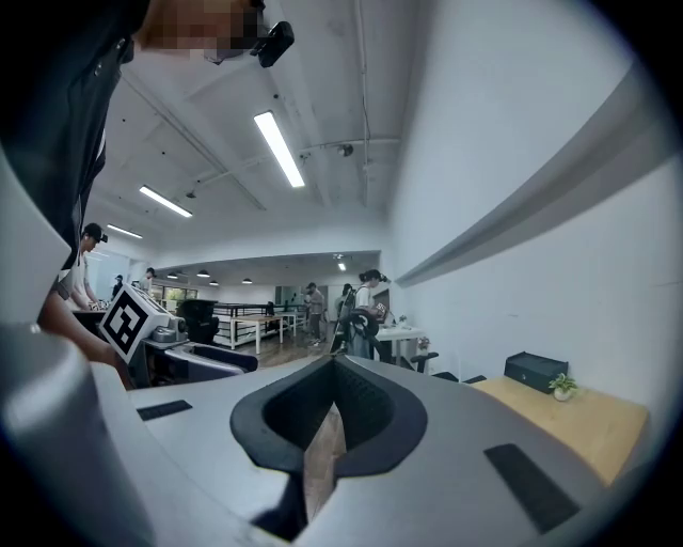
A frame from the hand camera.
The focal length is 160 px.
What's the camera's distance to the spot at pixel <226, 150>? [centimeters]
186.5 centimeters
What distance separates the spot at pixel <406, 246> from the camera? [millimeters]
2046 millimeters
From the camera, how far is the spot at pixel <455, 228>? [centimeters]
92.7 centimeters
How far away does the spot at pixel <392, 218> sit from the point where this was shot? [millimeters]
2739 millimeters
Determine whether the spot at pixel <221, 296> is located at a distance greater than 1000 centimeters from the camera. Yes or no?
no
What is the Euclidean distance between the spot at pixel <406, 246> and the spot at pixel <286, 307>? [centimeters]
375.3 centimeters
